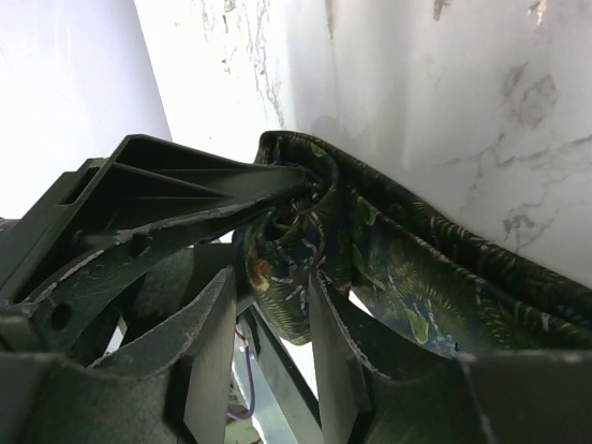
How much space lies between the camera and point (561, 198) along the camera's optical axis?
8.9 cm

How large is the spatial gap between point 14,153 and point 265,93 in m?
0.617

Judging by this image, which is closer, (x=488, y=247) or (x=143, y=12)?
(x=488, y=247)

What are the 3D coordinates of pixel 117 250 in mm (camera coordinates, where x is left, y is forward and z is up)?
(58, 132, -9)

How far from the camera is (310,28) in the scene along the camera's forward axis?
0.161m

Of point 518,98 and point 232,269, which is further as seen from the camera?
point 232,269

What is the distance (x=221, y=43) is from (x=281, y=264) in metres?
0.183

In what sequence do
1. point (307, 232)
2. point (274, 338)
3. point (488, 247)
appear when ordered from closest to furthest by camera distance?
point (488, 247)
point (307, 232)
point (274, 338)

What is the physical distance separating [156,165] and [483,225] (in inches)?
5.40

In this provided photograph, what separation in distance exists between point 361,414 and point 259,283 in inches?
4.11

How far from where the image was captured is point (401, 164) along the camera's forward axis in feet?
0.449

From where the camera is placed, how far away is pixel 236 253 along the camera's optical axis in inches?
8.25

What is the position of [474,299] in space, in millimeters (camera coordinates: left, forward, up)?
(-48, 114, -21)

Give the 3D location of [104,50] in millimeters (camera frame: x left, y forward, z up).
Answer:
(304, 647, 272)

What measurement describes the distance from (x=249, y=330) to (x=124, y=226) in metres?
0.387

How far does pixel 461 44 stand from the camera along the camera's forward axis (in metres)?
0.100

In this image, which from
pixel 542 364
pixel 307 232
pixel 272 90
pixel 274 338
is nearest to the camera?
pixel 542 364

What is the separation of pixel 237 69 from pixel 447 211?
0.602 ft

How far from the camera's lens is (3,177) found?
66.5cm

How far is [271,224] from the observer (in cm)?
16.9

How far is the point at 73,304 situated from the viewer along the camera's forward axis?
0.121m

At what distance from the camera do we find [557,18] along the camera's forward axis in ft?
0.257

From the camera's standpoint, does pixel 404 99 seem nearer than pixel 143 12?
Yes
